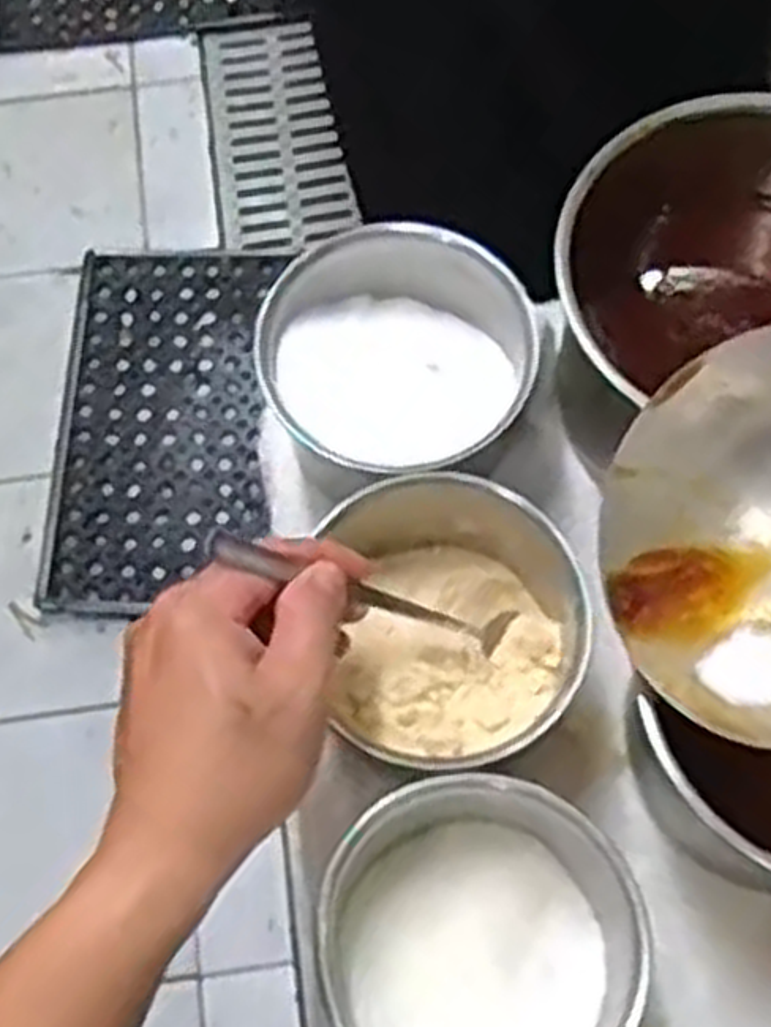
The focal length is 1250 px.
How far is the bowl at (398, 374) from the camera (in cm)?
58.0
